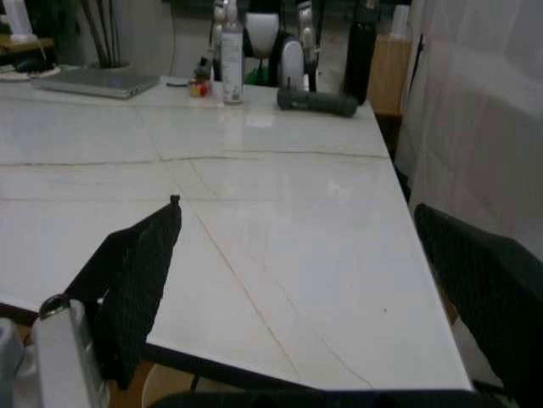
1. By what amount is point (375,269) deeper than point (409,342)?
Point (375,269) is farther by 6.7cm.
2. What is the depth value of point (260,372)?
The depth is 23.5cm.
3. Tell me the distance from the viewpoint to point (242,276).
It's roughly 31.0cm from the lens.
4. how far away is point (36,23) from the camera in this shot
Close to 227.0cm.
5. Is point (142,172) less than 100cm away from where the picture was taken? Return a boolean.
True
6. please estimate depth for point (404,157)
The camera is 194.4cm from point (404,157).
